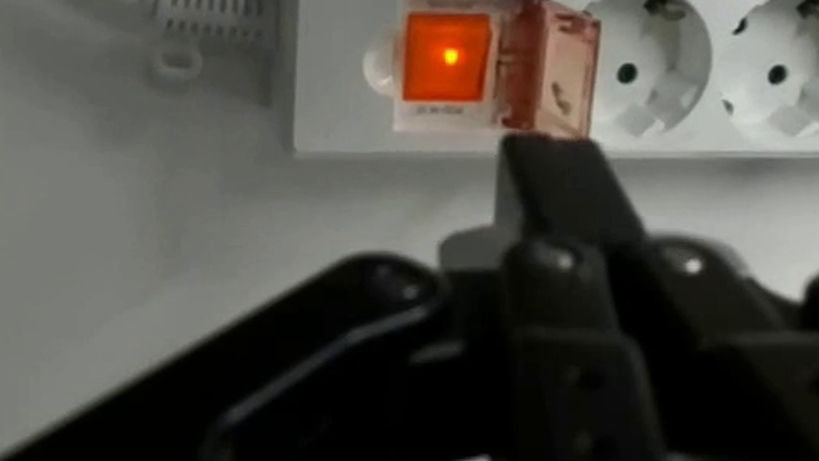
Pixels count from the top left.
Before I do anything, I need to know how wide the red-orange switch at (446,37) is.
A) 2.1 cm
B) 1.0 cm
A
